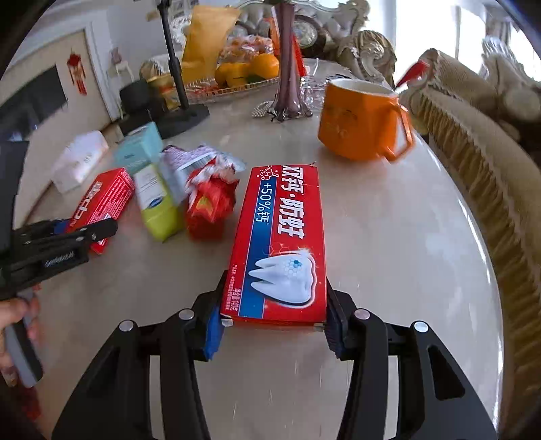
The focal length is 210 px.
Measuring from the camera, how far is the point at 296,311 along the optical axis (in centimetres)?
8.5

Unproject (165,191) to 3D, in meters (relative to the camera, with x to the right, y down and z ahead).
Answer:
(-0.094, -0.026, 0.160)

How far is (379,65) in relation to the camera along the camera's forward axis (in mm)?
821

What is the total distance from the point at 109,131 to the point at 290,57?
3.345m

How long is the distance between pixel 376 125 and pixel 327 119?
0.179ft

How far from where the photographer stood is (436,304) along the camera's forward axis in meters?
0.105

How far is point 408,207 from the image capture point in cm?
16.5

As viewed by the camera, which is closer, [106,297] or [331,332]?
[331,332]

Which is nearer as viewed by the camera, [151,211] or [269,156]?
[151,211]

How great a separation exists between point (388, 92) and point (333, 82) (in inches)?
2.37

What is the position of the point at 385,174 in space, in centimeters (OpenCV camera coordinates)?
(12.0, -5.1, 19.8)

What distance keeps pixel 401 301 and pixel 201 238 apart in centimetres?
15.5

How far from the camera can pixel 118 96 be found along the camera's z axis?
83.43 inches

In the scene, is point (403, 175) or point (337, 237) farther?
point (403, 175)

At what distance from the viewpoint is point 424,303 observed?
0.354 feet

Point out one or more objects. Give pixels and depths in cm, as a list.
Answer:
- toothpaste box (281,244): 10.6 cm

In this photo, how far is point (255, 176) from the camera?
0.455 ft

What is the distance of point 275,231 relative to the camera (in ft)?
0.363
